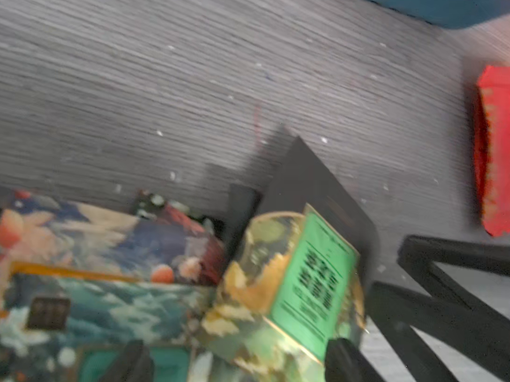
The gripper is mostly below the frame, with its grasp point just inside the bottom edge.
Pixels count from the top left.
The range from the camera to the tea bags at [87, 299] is 9.1 centimetres.
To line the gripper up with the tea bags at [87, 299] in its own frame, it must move 1.9 centimetres up.
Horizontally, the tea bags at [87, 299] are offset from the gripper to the left.
